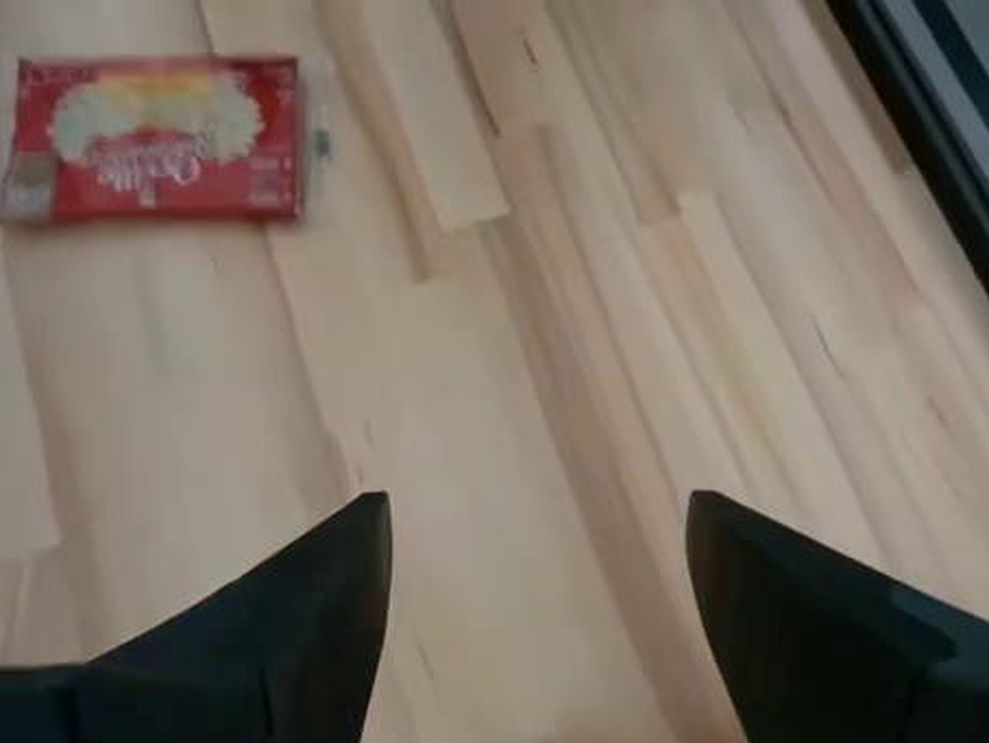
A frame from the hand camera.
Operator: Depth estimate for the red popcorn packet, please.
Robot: about 39.8 centimetres
